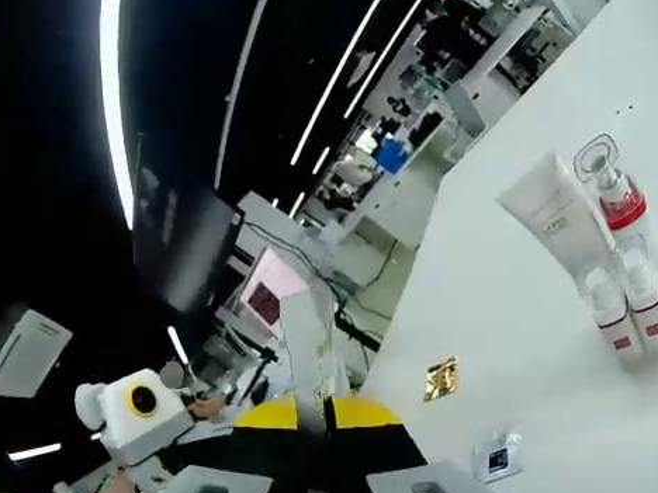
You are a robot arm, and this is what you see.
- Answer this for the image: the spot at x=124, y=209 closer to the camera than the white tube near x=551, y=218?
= No.
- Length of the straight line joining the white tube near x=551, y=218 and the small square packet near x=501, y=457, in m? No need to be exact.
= 0.23
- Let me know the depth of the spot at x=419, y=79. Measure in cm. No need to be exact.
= 470
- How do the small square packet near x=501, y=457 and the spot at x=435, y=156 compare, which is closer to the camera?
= small square packet near x=501, y=457
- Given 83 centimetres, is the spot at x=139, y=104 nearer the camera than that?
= No.
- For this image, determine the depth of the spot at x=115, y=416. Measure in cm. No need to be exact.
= 15
